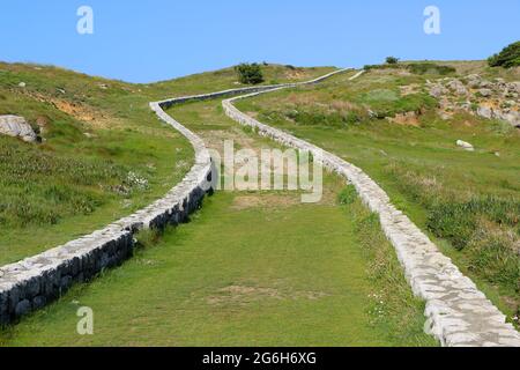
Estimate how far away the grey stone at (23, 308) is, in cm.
869.9
